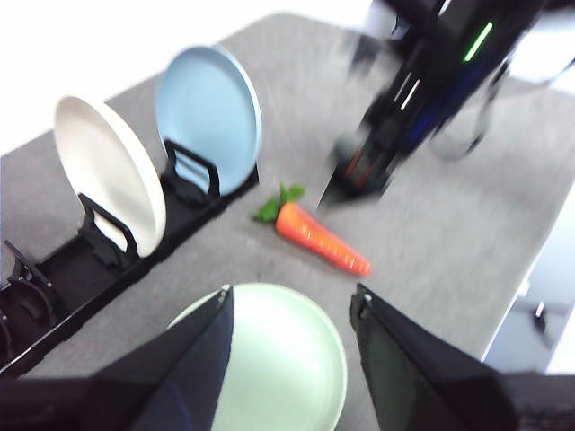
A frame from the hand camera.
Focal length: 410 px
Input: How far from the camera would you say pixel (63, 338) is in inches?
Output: The depth is 18.3 inches.
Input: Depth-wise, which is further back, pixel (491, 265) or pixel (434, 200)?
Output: Pixel (434, 200) is deeper.
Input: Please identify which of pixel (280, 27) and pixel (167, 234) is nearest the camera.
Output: It looks like pixel (167, 234) is nearer.
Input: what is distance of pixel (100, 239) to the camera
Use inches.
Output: Looks like 21.4 inches.
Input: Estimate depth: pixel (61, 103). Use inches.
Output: That's 18.4 inches.
